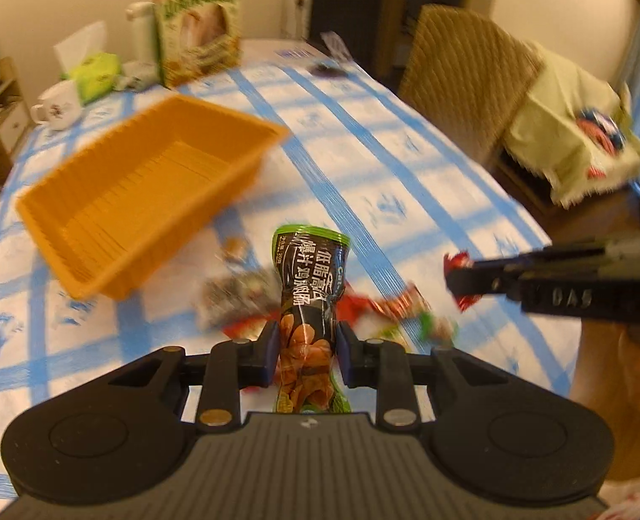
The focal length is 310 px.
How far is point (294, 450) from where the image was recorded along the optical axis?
0.171 feet

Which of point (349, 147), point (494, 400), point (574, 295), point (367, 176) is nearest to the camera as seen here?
point (494, 400)

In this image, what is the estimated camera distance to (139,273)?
24.7 centimetres

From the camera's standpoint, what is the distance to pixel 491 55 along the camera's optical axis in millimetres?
644

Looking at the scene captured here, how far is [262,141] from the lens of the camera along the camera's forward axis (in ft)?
1.101

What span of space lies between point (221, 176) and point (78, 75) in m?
0.562

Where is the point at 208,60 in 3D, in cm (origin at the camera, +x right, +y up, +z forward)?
(-23.1, 41.6, 53.0)

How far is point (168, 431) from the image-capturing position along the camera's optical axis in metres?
0.052

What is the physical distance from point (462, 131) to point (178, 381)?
3.264 ft

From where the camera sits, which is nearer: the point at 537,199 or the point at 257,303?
the point at 257,303

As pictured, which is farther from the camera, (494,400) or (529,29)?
(529,29)

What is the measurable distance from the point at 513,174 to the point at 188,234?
2.054 m

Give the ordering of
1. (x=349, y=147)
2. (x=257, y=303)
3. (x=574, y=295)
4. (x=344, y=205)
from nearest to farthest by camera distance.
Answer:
1. (x=574, y=295)
2. (x=257, y=303)
3. (x=344, y=205)
4. (x=349, y=147)

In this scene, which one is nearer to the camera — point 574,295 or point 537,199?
point 574,295

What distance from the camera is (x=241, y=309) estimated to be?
0.240m

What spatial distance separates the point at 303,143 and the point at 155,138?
0.209 meters

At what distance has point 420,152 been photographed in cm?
44.1

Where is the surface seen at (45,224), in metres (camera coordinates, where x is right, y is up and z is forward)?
(-0.309, 0.037, 0.252)

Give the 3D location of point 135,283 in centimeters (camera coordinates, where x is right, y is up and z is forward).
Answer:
(-16.8, -2.3, 25.2)

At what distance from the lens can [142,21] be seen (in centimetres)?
50.5

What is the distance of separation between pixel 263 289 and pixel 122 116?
471mm

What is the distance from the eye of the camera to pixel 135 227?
0.301 meters

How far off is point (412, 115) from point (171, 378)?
1.878ft
